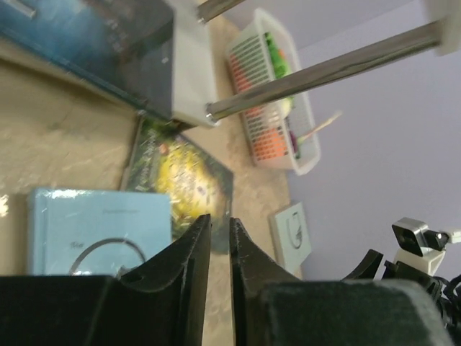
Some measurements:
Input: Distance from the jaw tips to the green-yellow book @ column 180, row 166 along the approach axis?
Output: 192mm
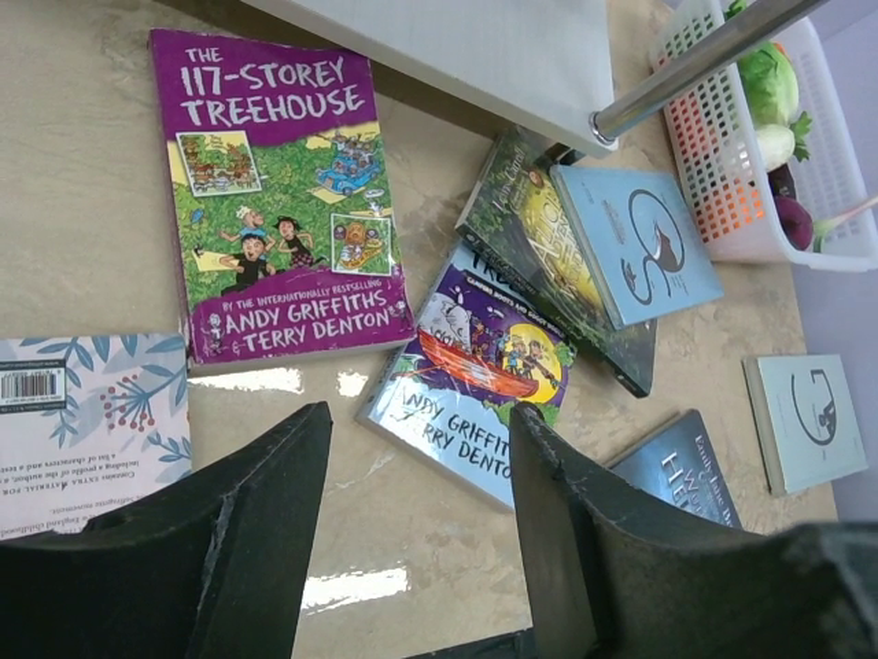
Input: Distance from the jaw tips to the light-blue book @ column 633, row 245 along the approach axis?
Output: 299mm
